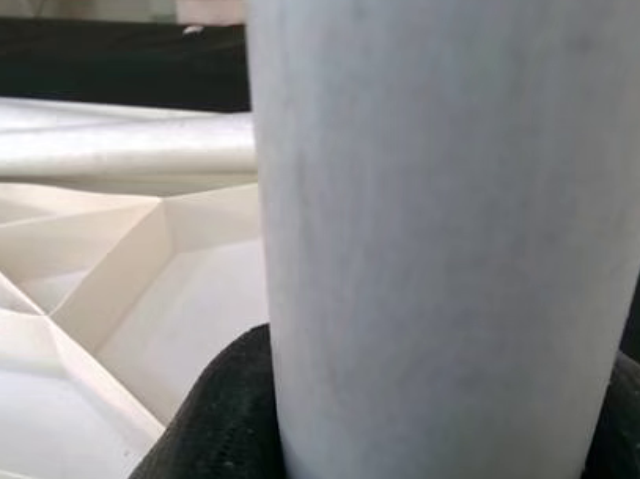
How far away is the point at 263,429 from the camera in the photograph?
67 millimetres

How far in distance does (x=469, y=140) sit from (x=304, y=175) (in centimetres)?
1.4

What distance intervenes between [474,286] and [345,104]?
0.68 inches

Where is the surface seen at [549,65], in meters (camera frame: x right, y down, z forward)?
(0.017, -0.013, 0.047)

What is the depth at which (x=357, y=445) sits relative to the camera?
0.057m

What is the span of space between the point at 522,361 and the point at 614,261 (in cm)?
1.1

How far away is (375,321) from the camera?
0.172 feet

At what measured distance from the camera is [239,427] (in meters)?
0.066

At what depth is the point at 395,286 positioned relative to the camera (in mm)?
51

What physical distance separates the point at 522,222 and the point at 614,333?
0.016m

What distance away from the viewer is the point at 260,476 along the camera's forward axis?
63 mm

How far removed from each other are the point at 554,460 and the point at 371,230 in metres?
0.029

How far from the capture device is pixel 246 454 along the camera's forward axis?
6.4cm

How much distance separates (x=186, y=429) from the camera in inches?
2.61

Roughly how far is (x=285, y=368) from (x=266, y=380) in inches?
0.46

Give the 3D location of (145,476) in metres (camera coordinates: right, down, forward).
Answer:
(-0.017, 0.023, 0.063)

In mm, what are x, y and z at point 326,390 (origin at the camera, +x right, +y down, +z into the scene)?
(1, 14, 57)

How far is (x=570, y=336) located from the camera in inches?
2.05
